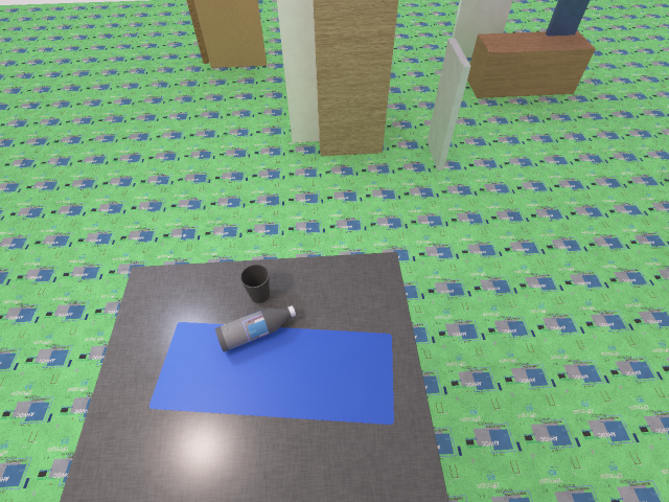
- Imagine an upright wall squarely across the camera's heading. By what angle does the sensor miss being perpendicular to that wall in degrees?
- 38°
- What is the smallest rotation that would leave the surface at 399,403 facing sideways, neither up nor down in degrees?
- 90°
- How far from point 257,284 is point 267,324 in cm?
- 16.6 cm
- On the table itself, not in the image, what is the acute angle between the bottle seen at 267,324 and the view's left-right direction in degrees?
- 25°
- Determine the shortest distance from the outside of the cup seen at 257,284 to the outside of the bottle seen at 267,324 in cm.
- 4.4 cm
